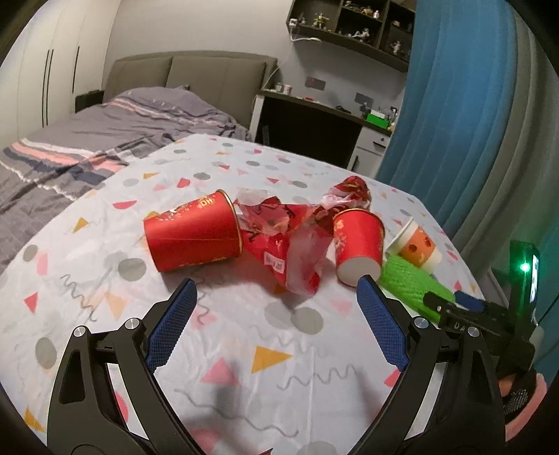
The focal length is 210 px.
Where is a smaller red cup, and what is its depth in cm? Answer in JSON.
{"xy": [358, 247], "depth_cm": 21.6}
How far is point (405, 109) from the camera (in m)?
0.990
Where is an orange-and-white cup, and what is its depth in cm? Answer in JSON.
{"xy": [416, 247], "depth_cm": 25.4}
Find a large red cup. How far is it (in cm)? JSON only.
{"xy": [192, 238], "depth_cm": 17.2}
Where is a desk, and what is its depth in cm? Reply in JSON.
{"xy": [314, 119], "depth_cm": 137.5}
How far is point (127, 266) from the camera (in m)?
0.176
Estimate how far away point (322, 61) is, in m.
1.410
